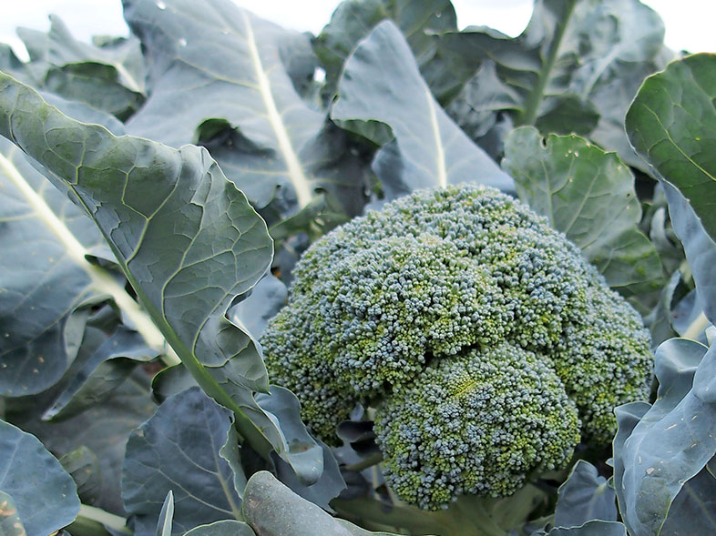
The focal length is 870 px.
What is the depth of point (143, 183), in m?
0.30
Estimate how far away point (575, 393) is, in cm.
38.6
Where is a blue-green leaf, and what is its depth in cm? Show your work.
Location: (406, 120)
Opposite edges: (352, 53), (502, 188)
Span in the image = sqrt((502 - 352)^2 + (188 - 53)^2) = 202 px
Actual span: about 10.9 cm
Distance = focal length * actual span / span in the image = 870 * 10.9 / 202 = 46.9 cm
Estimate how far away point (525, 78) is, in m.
0.56
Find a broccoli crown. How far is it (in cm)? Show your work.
Location: (459, 341)
Opposite edges: (288, 306), (648, 382)
Span in the image = sqrt((648 - 288)^2 + (382 - 306)^2) = 368 px
Actual span: about 15.9 cm
Distance = focal length * actual span / span in the image = 870 * 15.9 / 368 = 37.6 cm
